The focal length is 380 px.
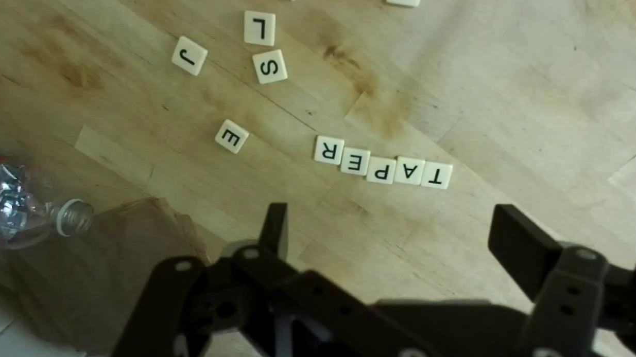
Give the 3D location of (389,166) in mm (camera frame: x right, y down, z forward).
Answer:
(49, -8, 263)

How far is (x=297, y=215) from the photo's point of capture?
29.1cm

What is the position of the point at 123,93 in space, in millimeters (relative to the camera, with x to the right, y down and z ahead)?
(-136, -60, 264)

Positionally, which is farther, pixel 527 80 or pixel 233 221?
pixel 233 221

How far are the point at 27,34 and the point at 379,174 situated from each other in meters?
0.257

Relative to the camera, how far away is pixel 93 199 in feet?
1.004

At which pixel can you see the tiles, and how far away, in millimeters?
[380, 171], 265 millimeters

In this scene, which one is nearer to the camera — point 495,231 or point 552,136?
point 495,231

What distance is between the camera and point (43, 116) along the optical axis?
10.98 inches

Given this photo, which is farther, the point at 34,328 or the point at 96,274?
the point at 34,328

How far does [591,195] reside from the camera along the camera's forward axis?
25.7cm

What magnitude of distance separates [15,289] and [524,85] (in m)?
0.465

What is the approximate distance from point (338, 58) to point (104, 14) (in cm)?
15.3

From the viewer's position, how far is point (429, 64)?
23.3 cm

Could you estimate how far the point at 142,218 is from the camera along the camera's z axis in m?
0.305

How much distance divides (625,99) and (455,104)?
98mm

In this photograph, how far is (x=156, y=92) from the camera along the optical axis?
0.261 metres

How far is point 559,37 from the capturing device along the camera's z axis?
0.718 ft
